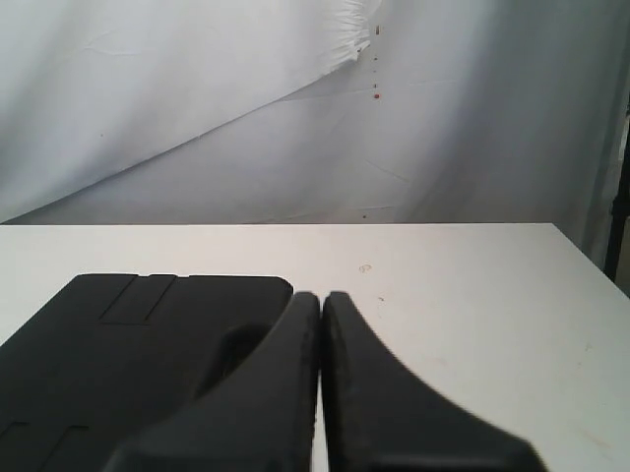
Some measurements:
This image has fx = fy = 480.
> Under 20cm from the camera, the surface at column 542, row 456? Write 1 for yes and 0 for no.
0
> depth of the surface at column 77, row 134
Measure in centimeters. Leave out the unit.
87.6
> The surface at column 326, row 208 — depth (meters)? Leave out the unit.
0.969
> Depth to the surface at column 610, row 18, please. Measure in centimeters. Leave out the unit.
80.5
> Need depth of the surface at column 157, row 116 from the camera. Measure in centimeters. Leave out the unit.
87.1
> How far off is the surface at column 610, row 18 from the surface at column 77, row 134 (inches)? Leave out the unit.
36.7
